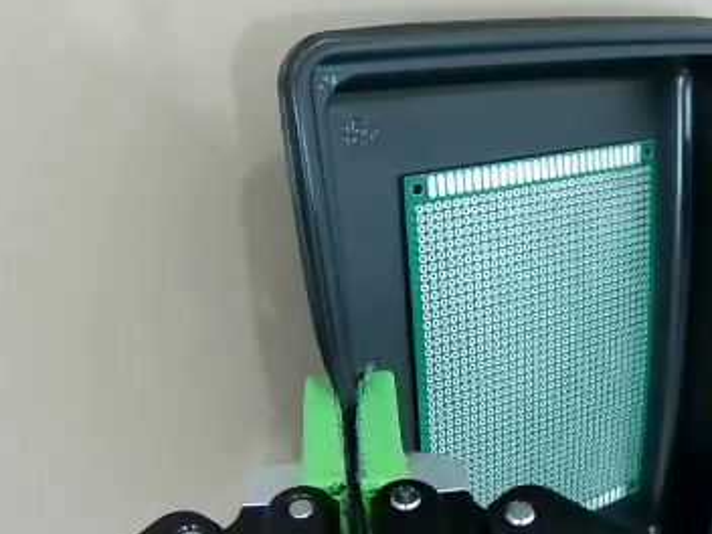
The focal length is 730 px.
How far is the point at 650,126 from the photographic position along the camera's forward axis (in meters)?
0.18

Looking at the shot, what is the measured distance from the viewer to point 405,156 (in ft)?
0.52

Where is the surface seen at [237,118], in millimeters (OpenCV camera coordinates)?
(-27, -33, 160)

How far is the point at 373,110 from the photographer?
0.509 feet

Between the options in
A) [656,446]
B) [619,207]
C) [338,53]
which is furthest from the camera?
[656,446]

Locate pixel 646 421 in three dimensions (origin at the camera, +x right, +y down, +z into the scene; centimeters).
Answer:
(8.5, 4.7, 20.3)

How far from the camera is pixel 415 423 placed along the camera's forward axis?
0.18 m

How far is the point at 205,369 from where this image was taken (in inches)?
6.83

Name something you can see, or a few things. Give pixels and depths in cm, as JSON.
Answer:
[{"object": "BCB", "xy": [535, 324], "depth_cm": 18.1}]

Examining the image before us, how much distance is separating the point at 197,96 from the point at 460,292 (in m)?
0.07

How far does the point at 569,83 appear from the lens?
0.550 ft

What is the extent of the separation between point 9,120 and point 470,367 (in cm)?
12.2

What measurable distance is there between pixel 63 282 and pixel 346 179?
68 mm

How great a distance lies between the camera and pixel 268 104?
0.16 m

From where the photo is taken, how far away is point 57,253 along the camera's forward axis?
156 millimetres

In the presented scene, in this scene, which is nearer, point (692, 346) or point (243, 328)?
point (243, 328)

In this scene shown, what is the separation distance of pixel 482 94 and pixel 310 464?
90mm

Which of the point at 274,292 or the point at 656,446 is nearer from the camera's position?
the point at 274,292
